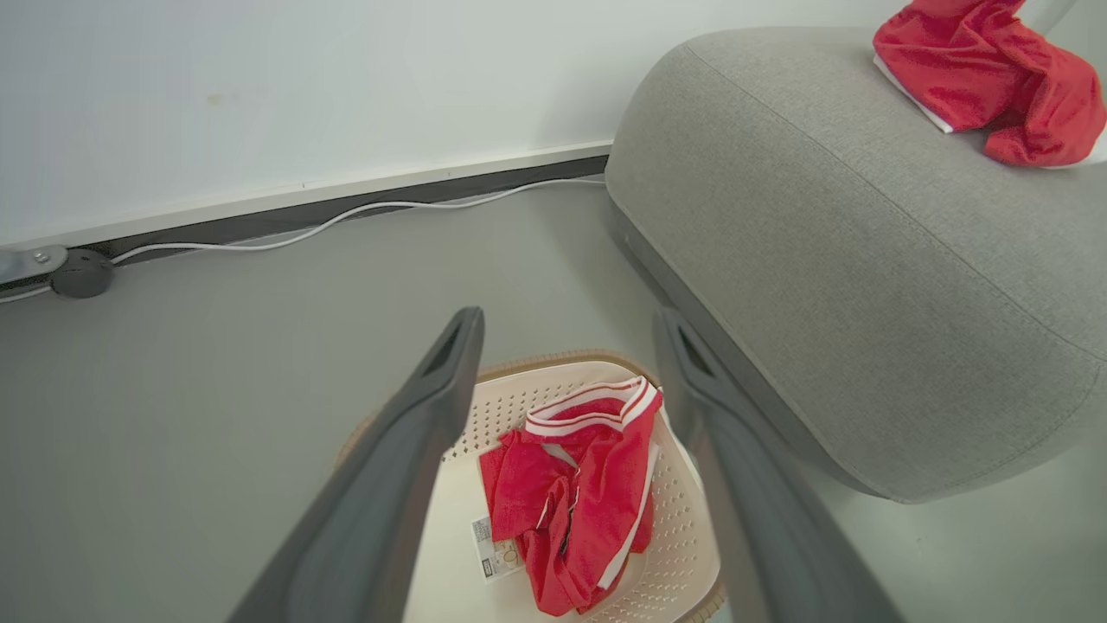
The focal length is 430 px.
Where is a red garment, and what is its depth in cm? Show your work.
Location: (571, 509)
Edges: (490, 514), (649, 488)
Apparent size = √((649 − 490)² + (514 − 488)²) = 161 px
Real size ≈ 16.0 cm
Distance from the camera = focal length × real size / apparent size = 430 × 16.0 / 161 = 42.7 cm
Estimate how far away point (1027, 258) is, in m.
0.312
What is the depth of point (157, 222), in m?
0.510
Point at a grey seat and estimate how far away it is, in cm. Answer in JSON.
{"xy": [878, 265], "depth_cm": 35.5}
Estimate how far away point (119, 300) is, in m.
0.470
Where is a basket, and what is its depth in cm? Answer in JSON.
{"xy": [670, 587], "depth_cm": 36.2}
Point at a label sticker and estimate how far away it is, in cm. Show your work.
Location: (497, 555)
Edges: (483, 518), (505, 574)
Apparent size = √((505 − 483)² + (574 − 518)²) = 60 px
Real size ≈ 5.6 cm
Distance from the camera = focal length × real size / apparent size = 430 × 5.6 / 60 = 40.1 cm
